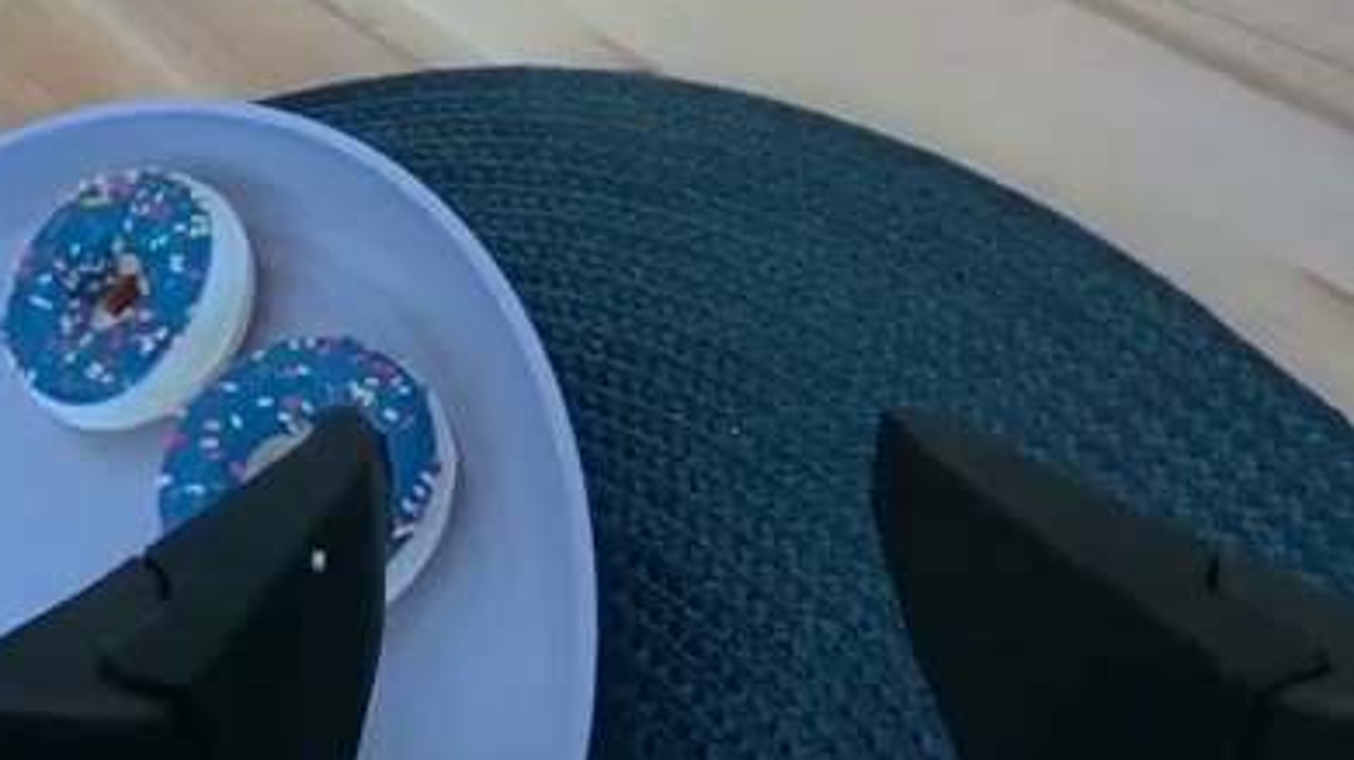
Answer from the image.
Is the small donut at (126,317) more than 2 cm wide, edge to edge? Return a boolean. True
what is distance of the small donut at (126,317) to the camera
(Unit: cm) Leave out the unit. 19.8
